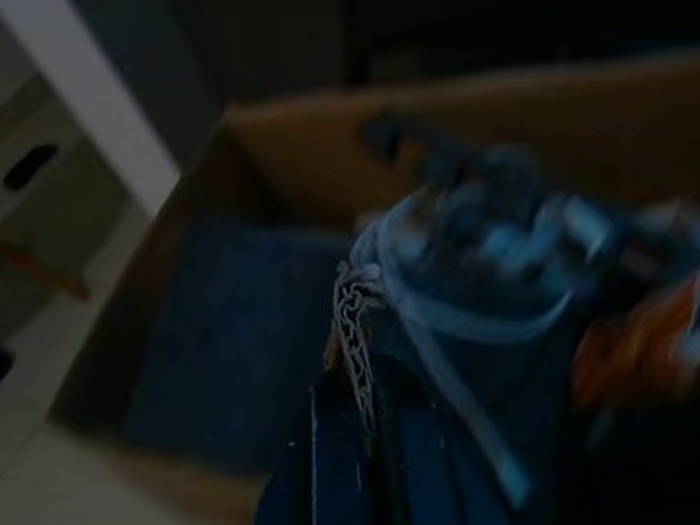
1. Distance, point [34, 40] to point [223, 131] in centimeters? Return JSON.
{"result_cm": 43.7}
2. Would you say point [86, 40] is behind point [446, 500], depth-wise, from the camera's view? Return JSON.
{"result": true}
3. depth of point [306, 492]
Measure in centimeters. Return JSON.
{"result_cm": 7.4}
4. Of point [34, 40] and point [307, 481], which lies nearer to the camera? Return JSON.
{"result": "point [307, 481]"}
